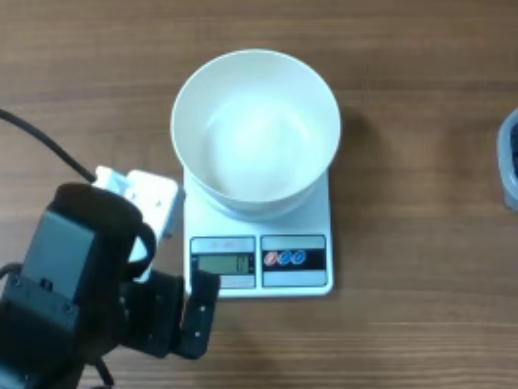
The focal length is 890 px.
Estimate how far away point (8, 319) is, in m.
0.546
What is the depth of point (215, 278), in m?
0.661
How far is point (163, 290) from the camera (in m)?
0.647
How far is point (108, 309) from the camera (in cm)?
60.2
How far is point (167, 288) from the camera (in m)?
0.646
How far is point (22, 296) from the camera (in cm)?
53.9
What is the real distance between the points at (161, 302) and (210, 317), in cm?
3.9
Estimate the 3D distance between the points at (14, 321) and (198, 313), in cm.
16.0
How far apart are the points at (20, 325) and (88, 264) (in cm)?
5.9
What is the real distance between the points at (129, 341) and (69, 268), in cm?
15.3
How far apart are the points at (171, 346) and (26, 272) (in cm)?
15.8
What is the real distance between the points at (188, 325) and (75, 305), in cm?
15.4
